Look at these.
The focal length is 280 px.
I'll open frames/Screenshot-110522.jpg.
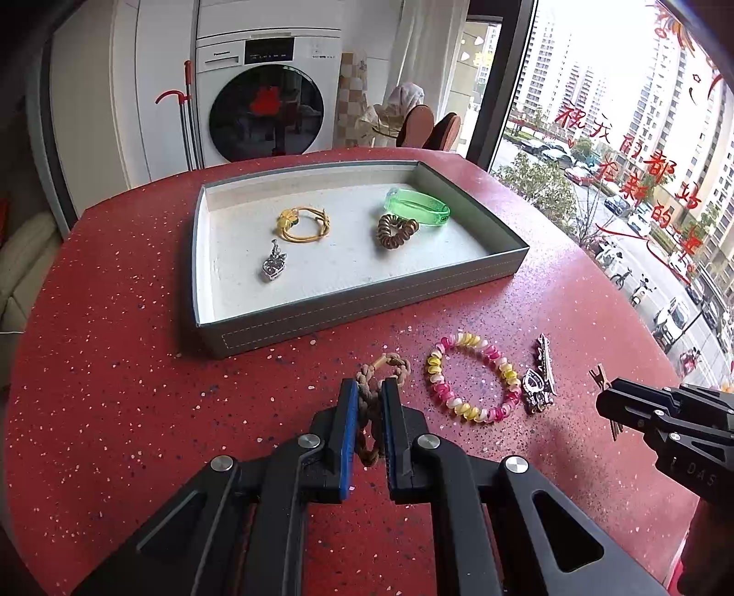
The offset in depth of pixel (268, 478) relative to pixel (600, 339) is -16.7 cm.
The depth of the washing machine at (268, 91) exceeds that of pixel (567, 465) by 67.6 cm.
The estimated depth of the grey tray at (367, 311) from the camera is 19.9 cm.
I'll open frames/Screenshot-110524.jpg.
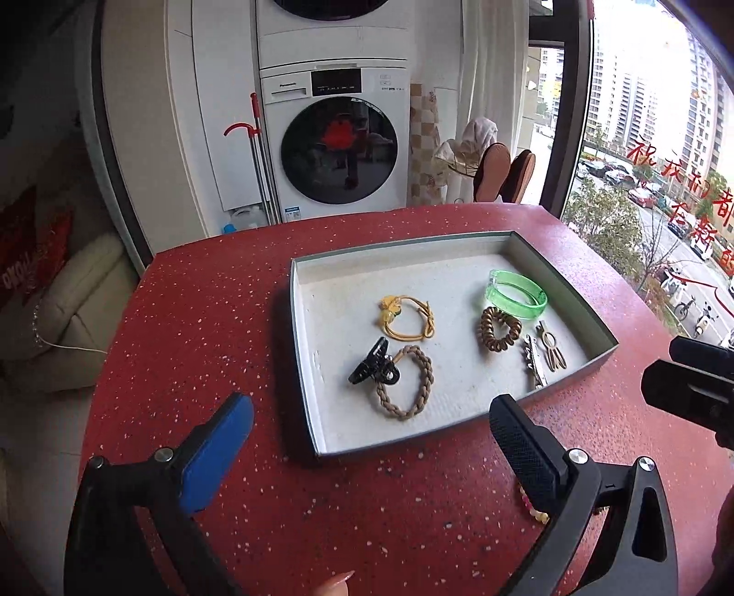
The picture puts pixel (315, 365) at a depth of 23.7 cm.
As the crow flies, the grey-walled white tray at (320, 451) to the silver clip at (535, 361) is 19.8 cm.
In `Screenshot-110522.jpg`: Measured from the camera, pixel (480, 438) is 15.5 cm away.
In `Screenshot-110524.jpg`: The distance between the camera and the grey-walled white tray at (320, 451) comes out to 16.3 cm.
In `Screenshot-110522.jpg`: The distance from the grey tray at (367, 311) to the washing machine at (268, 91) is 115.0 cm.
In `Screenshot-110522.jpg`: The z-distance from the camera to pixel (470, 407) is 16.3 cm.
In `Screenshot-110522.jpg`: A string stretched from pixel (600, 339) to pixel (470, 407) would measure 19.6 cm.
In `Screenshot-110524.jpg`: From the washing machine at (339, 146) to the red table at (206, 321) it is 101.5 cm.
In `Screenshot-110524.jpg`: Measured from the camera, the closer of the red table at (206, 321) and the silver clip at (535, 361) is the silver clip.
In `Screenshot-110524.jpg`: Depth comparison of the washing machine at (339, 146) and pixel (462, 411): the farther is the washing machine at (339, 146).
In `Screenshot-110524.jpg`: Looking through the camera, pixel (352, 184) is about 115.5 cm away.
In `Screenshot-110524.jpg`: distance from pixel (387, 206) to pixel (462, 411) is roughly 122.1 cm
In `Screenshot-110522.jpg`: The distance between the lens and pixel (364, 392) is 12.7 cm.
